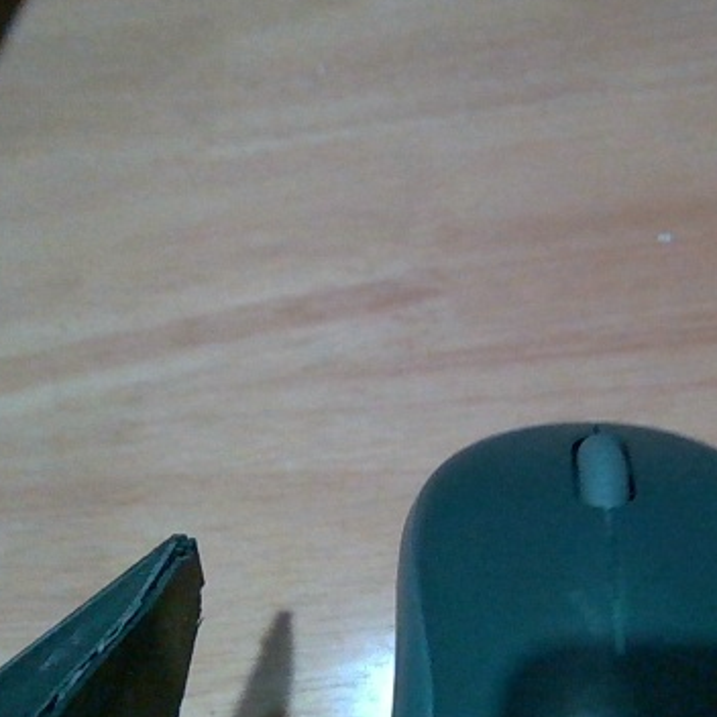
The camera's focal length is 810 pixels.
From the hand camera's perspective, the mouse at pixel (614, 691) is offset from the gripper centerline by 0.6 centimetres down.
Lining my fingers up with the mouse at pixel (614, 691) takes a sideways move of 1.0 centimetres to the right.
